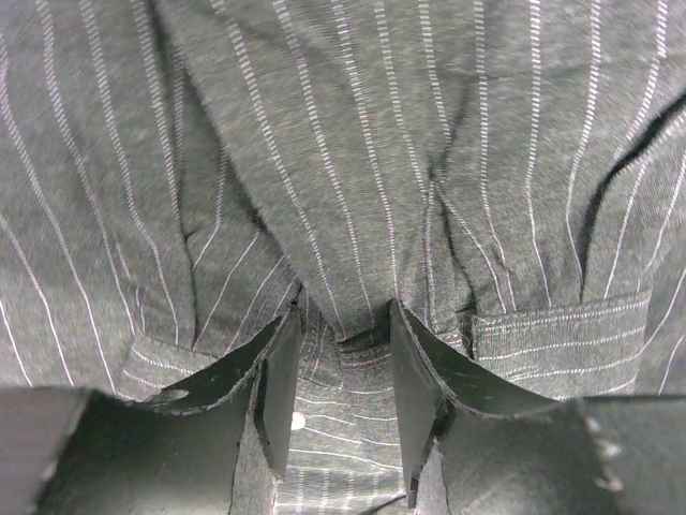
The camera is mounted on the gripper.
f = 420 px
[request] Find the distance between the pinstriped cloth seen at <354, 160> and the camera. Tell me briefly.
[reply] The camera is 120 millimetres from the pinstriped cloth seen at <354, 160>.
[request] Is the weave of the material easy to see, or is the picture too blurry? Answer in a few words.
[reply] Easy to see, fairly sharp
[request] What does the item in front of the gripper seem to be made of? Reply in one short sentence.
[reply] It seems to be made of soft woven fabric.
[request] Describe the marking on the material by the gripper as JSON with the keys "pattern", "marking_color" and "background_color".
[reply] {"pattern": "thin stripes", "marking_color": "white", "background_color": "dark grey"}
